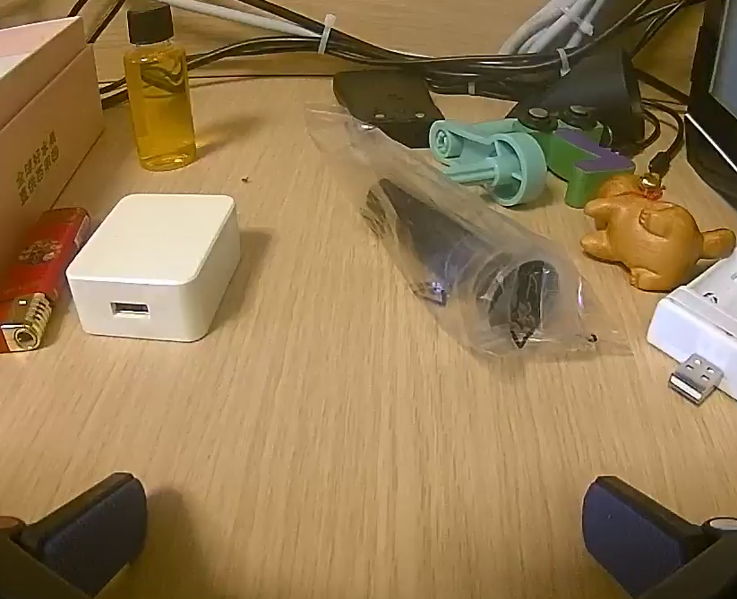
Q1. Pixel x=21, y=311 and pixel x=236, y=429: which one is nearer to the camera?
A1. Pixel x=236, y=429

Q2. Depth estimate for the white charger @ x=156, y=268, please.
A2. 194 mm

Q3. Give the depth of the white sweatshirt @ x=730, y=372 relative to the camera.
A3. I don't see a white sweatshirt.

